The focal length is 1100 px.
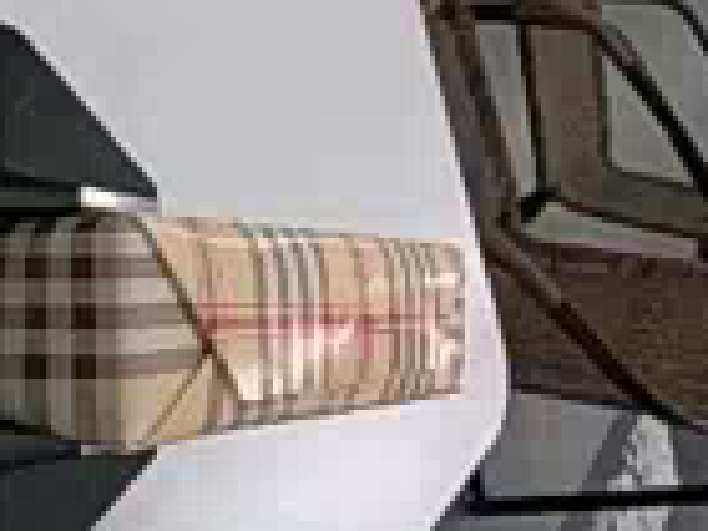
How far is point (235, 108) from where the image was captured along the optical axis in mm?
363

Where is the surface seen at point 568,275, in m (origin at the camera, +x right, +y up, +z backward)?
(0.305, -0.014, -1.534)

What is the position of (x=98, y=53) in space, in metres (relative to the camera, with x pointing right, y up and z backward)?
(-0.065, 0.056, -0.315)

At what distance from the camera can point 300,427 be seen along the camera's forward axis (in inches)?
14.57

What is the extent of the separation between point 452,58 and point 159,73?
44.72 inches

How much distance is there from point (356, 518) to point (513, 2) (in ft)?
4.118

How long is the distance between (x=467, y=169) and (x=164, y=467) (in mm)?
1207

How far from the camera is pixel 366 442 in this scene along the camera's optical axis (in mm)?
404

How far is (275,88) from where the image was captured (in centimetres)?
38.5

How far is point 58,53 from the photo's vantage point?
0.302 metres

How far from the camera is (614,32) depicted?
150.2 cm

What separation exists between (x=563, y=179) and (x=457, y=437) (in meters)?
1.387

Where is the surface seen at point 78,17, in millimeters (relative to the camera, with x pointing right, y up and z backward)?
(-69, 64, -310)

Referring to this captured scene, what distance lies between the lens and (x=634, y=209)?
5.835 ft

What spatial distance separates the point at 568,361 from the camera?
4.618 feet

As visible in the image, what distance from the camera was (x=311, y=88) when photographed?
404 millimetres
